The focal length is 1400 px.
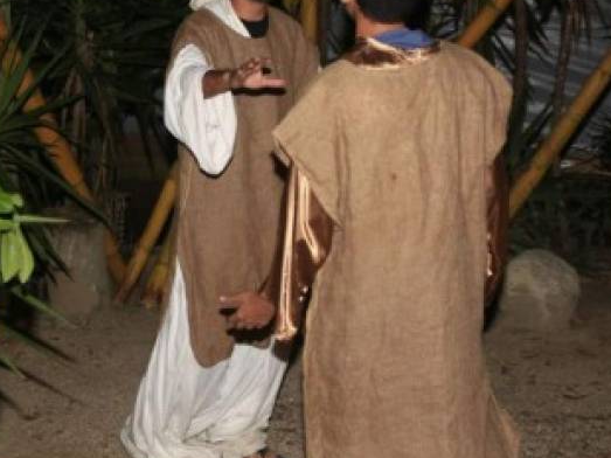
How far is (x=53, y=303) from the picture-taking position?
21.7 ft

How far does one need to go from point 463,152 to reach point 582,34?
5.22 meters

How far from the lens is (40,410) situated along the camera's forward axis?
18.2 feet

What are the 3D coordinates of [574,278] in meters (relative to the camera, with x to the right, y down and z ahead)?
(1.29, 0.24, 6.81)

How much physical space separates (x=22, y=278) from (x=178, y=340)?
2172 millimetres

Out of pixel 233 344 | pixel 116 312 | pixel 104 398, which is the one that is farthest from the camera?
pixel 116 312

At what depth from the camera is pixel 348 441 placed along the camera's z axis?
359cm

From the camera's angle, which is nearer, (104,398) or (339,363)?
(339,363)

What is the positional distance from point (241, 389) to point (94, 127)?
2.35 metres

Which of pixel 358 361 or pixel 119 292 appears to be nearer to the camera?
pixel 358 361

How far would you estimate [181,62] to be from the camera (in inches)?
180

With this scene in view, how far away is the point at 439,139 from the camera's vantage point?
3.40m

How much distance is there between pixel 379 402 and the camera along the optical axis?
3.53 m

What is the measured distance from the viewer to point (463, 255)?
351 centimetres

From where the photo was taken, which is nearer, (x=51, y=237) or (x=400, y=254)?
(x=400, y=254)

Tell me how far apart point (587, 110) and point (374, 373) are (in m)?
3.88

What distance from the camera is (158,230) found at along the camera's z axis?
676cm

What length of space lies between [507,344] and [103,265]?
6.36 feet

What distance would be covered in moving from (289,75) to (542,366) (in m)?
2.16

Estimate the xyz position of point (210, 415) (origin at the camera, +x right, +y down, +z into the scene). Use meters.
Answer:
(-0.34, 0.66, 5.00)

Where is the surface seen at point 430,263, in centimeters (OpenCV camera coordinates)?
(30, 8, 345)

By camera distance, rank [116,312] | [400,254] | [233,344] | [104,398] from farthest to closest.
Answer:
[116,312] → [104,398] → [233,344] → [400,254]

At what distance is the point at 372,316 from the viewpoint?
3.48m
